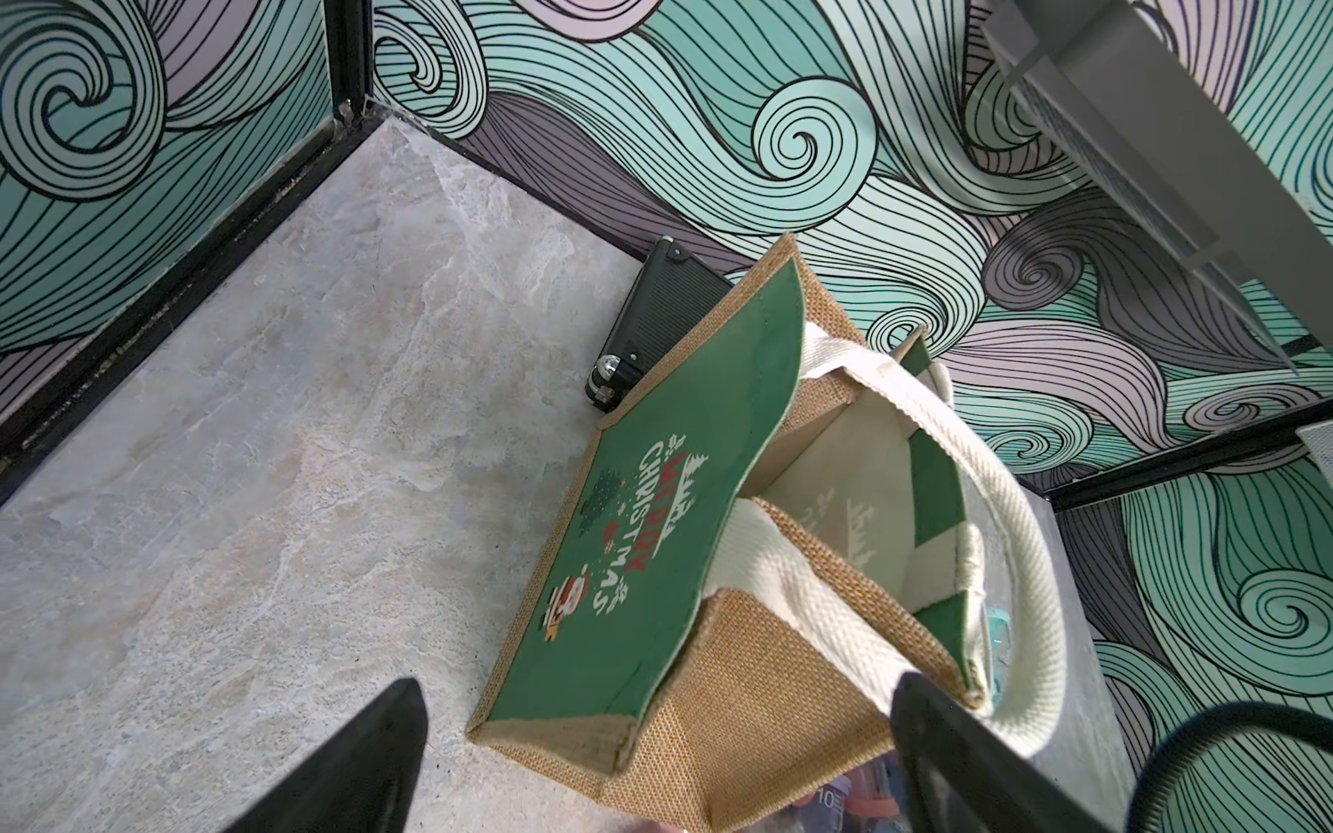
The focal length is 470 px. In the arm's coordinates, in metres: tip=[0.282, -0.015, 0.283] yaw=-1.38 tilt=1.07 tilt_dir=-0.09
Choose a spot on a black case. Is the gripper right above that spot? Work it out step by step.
Black case: at (677, 290)
Spot straight below the gripper: (466, 710)
Error right in the picture ≈ 0.130 m
Error up in the picture ≈ 0.358 m
Picture right, in the arm's axes = (cos(yaw), sin(yaw)) = (cos(-1.38), sin(-1.38)) = (0.190, -0.982)
Picture up, in the arm's axes = (-sin(yaw), cos(yaw)) = (0.982, 0.190)
Move = error right × picture right + error up × picture up = 0.130 × (0.190, -0.982) + 0.358 × (0.982, 0.190) = (0.376, -0.060) m
Target = tip + move = (0.282, -0.015) + (0.376, -0.060) = (0.658, -0.075) m
Length of the move = √(0.376² + (-0.060)²) = 0.381 m
Lined up (within 0.02 m)? 0.381 ≥ 0.02, so no
